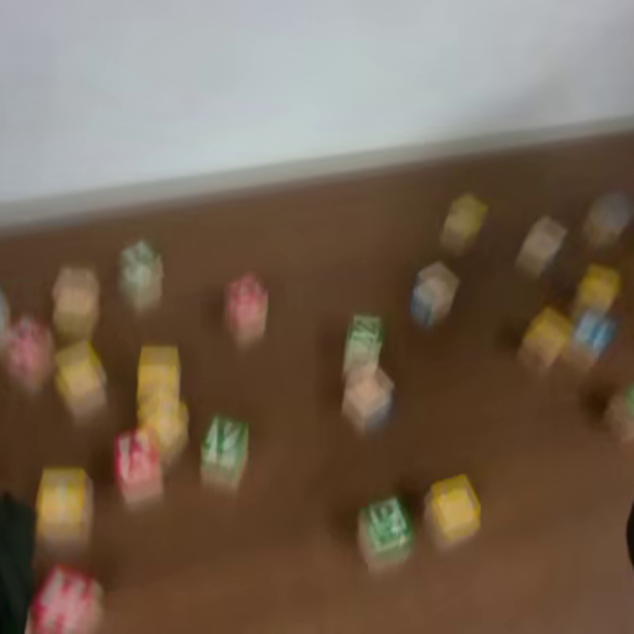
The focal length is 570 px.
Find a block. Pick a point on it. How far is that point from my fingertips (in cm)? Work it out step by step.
Where the fingertips would meet: pixel (306, 520), depth ≈ 9.5 cm
Block: pixel (228, 437), depth ≈ 47.1 cm
Ahead = object depth − fingertip depth = 47.1 − 9.5 = 37.6 cm
Right of the fingertips ≈ -6.8 cm
Down from the fingertips ≈ 6.4 cm
Straight-line distance = √(ahead² + right² + down²) = √(37.6² + (-6.8)² + 6.4²) = 38.7 cm
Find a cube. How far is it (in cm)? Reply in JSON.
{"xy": [435, 287], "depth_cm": 56.3}
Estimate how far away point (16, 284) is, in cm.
57.0
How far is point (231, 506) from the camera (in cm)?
45.3
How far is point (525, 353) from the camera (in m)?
0.56
